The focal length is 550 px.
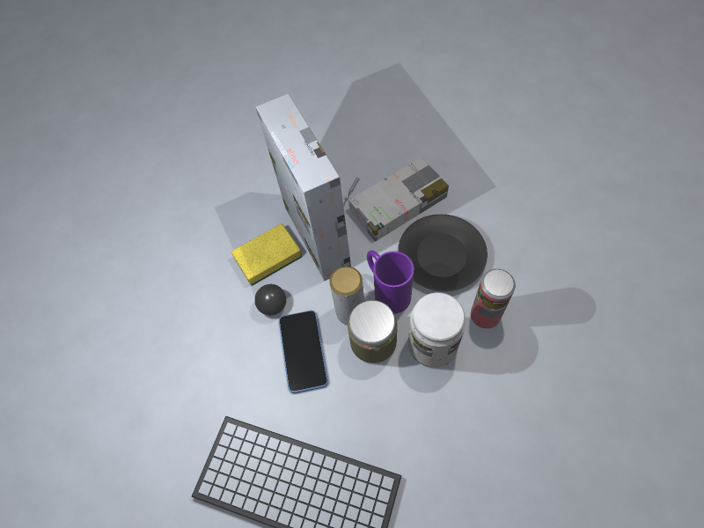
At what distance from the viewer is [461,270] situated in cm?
101.5

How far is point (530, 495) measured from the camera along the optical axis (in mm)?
838

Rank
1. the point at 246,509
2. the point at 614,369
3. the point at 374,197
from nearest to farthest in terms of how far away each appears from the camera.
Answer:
1. the point at 246,509
2. the point at 614,369
3. the point at 374,197

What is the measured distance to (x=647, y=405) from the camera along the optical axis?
88.9cm

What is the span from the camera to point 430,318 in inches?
33.04

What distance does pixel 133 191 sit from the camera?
1.15m

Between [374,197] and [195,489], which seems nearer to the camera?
[195,489]

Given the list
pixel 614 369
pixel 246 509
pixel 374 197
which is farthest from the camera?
pixel 374 197

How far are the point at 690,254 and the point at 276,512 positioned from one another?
85.0cm

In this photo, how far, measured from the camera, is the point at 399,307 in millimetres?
968

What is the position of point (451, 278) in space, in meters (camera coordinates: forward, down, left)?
(1.006, 0.027, -0.182)

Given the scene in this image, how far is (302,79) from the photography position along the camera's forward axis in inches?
50.11

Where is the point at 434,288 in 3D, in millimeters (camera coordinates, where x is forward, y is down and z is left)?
(989, 43, -148)

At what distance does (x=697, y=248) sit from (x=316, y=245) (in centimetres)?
70.2

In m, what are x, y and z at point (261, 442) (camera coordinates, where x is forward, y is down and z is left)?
(0.881, 0.285, 0.144)

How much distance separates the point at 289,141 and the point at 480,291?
1.238 feet

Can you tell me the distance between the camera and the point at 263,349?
0.97m

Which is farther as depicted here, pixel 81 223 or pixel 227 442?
pixel 81 223

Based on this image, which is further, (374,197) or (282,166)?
(374,197)

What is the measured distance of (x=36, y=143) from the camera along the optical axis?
1.23m

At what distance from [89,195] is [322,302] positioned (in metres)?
0.56

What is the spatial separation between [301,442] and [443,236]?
1.499 ft

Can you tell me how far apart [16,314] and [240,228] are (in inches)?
17.50
